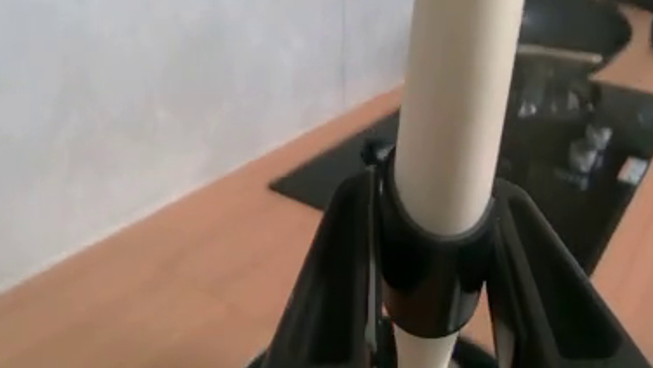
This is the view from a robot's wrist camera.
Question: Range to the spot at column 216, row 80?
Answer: 71.1cm.

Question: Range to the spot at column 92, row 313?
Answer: 58.9cm.

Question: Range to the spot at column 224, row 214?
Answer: 73.4cm.

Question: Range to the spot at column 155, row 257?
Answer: 67.4cm.

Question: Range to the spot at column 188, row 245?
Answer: 68.8cm.

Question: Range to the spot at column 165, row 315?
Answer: 58.8cm.

